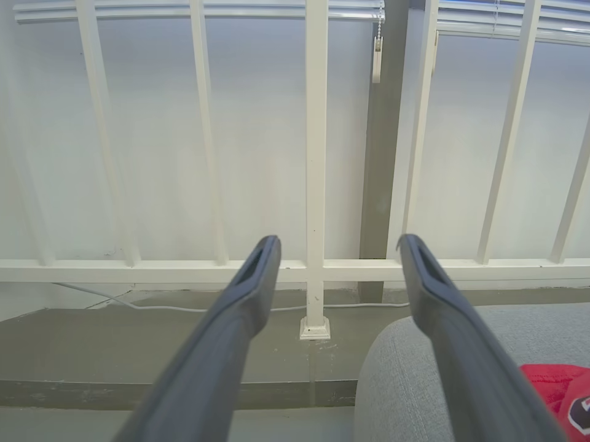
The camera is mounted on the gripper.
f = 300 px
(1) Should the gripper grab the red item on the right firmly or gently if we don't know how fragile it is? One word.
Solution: Gently
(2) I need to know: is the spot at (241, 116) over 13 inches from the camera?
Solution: Yes
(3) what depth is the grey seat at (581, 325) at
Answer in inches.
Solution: 12 inches from the camera.
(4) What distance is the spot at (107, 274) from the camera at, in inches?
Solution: Approximately 28 inches.
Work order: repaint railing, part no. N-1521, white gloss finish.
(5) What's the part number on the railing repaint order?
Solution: The part number is N-1521.
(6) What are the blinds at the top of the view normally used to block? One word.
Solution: Light
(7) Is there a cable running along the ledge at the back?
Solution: Yes, a thin pale cable runs along it.
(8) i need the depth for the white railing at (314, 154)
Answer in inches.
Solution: Looks like 23 inches.
